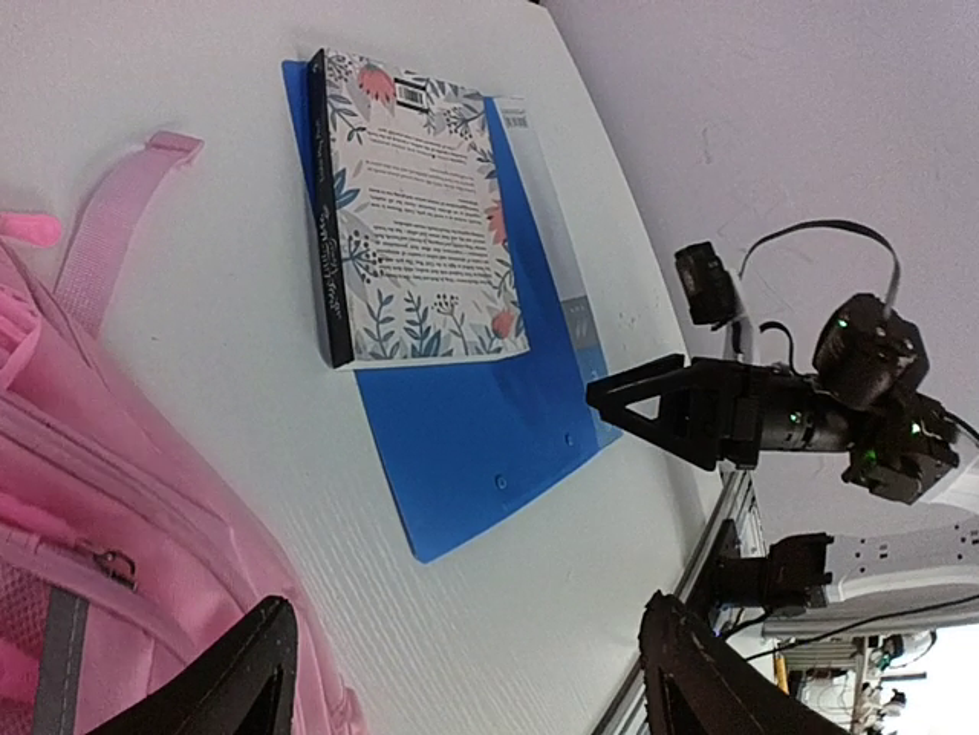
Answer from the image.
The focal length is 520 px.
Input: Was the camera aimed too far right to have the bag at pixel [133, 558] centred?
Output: yes
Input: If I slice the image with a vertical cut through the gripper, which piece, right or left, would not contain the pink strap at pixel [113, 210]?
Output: right
